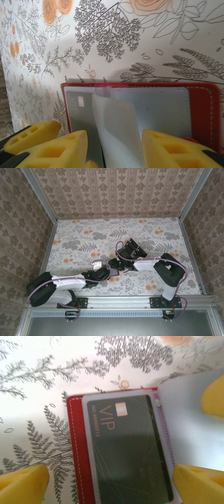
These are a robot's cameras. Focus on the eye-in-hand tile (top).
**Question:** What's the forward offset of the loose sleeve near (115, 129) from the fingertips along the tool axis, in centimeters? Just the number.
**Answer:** 0.6

